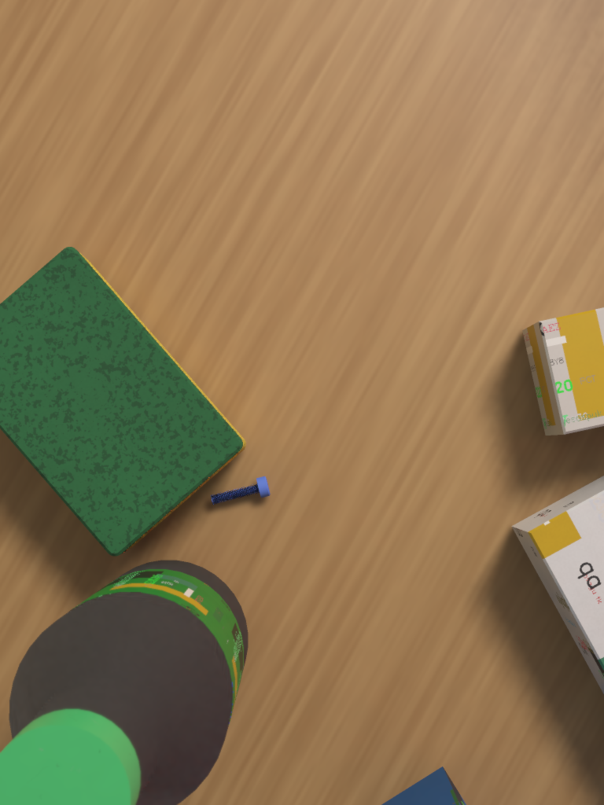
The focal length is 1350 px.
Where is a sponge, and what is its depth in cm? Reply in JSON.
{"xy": [104, 405], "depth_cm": 47.7}
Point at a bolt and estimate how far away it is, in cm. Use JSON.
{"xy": [243, 491], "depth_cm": 50.3}
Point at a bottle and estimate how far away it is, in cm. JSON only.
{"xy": [127, 692], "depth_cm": 32.3}
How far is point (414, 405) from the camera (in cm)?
51.0
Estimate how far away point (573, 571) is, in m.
0.470
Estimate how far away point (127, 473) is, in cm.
47.6
